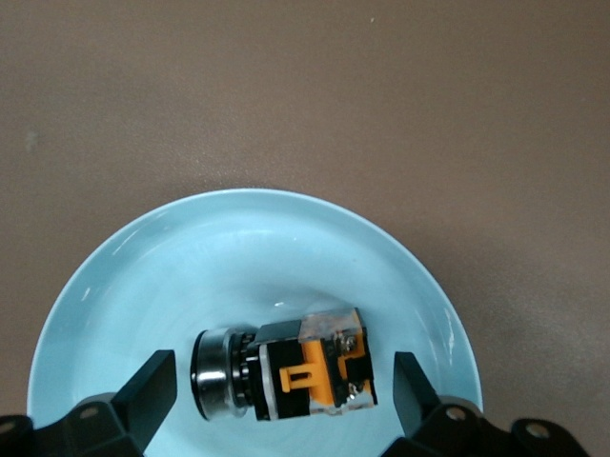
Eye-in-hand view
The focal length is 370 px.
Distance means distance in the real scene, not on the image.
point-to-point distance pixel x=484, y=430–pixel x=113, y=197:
168 millimetres.
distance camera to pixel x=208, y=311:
158 millimetres.
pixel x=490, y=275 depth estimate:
161 millimetres.
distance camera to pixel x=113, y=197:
167 millimetres.
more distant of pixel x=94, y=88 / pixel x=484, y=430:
Pixel x=94, y=88.
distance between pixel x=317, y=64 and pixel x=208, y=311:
118 millimetres.
